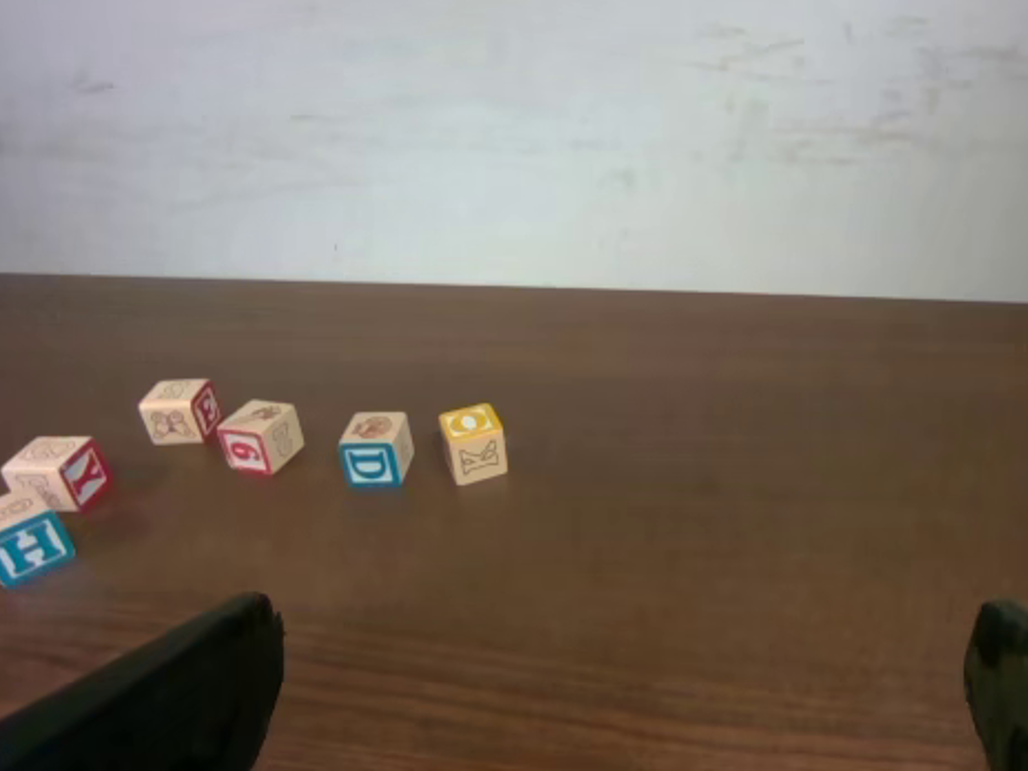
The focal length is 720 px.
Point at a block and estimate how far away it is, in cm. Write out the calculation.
Pixel: (14, 526)
Edges: (1, 497), (38, 573)
Span in pixels = sqrt((38 - 1)^2 + (573 - 497)^2) = 85 px
True span: about 4.1 cm
Depth = focal length * true span / span in pixels = 720 * 4.1 / 85 = 34.7 cm
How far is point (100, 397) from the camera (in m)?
0.489
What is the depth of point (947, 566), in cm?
33.9
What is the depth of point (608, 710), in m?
0.277
